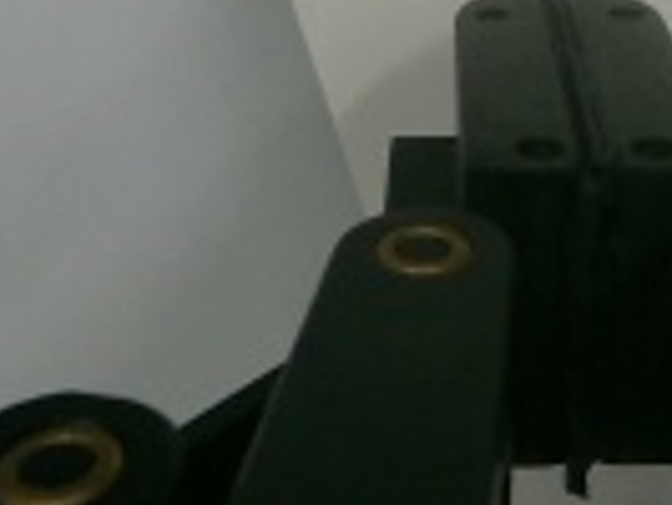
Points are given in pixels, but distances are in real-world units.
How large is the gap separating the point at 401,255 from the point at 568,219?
1.2 centimetres

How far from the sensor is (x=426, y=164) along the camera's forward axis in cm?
9.1

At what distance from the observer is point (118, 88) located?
0.15 meters

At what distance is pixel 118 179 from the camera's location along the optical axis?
0.15 metres

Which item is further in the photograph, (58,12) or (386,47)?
(58,12)

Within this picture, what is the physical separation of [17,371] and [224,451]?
81 millimetres

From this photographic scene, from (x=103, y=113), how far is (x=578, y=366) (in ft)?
0.30

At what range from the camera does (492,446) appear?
0.194 feet

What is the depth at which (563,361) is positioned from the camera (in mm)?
81

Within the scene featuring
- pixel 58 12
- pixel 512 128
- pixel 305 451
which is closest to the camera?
pixel 305 451

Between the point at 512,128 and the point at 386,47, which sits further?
the point at 386,47

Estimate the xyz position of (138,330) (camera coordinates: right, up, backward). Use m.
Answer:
(-0.024, -0.010, -0.145)

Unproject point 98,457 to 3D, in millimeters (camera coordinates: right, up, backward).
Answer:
(-13, -11, -66)

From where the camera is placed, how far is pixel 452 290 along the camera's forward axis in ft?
0.23

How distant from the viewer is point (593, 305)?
0.259 ft

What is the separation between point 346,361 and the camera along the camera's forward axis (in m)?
0.07

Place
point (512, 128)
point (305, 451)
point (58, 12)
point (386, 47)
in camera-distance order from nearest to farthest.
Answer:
point (305, 451) < point (512, 128) < point (386, 47) < point (58, 12)

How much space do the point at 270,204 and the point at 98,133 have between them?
2.6 centimetres

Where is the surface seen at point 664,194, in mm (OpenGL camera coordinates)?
(23, 4, -75)

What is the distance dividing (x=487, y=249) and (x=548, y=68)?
0.072ft

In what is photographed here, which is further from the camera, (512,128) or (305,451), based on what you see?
(512,128)

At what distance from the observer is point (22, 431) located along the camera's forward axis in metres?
0.07

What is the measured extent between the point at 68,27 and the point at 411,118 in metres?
0.07
